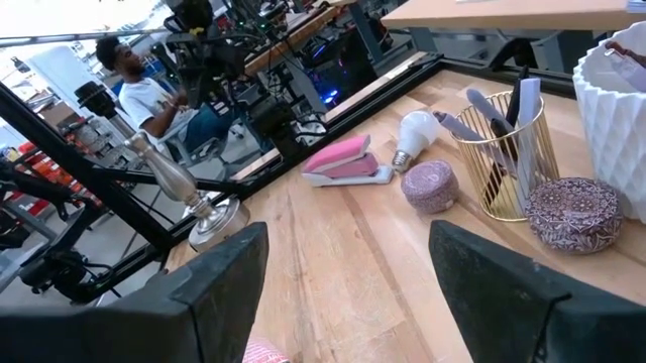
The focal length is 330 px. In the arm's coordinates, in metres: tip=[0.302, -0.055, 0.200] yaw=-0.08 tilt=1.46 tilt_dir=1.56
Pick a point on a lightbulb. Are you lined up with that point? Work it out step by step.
Lightbulb: pixel (416, 131)
Spot straight below the gripper: below the picture
Offset right in the picture ≈ 0.056 m
Offset up in the picture ≈ 0.353 m
Picture right, in the arm's axes = (cos(yaw), sin(yaw)) = (cos(-0.08), sin(-0.08)) = (0.997, -0.080)
Picture up, in the arm's axes = (-sin(yaw), cos(yaw)) = (0.080, 0.997)
Move = offset right × picture right + offset up × picture up = 0.056 × (0.997, -0.080) + 0.353 × (0.080, 0.997) = (0.084, 0.347) m
New position = tip + move = (0.302, -0.055) + (0.084, 0.347) = (0.386, 0.292) m
Length of the move = √(0.084² + 0.347²) = 0.357 m
Lined up (within 0.02 m)? 0.357 ≥ 0.02, so no
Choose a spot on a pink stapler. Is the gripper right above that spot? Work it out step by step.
Pink stapler: pixel (343, 164)
Spot straight below the gripper: below the picture
Offset right in the picture ≈ -0.060 m
Offset up in the picture ≈ 0.362 m
Picture right, in the arm's axes = (cos(yaw), sin(yaw)) = (cos(-0.08), sin(-0.08)) = (0.997, -0.080)
Picture up, in the arm's axes = (-sin(yaw), cos(yaw)) = (0.080, 0.997)
Move = offset right × picture right + offset up × picture up = -0.060 × (0.997, -0.080) + 0.362 × (0.080, 0.997) = (-0.031, 0.366) m
New position = tip + move = (0.302, -0.055) + (-0.031, 0.366) = (0.271, 0.311) m
Length of the move = √((-0.031)² + 0.366²) = 0.367 m
Lined up (within 0.02 m)? 0.367 ≥ 0.02, so no
